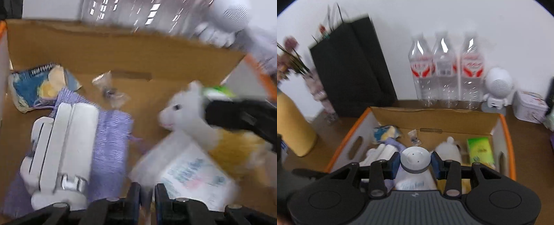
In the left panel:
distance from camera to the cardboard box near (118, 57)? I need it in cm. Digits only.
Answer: 29.4
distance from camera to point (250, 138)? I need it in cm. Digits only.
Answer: 23.1
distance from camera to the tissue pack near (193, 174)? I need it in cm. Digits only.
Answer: 19.9
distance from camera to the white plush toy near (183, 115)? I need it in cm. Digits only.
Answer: 25.0
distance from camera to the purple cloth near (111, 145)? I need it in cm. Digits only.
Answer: 23.7
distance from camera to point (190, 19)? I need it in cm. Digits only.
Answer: 39.2
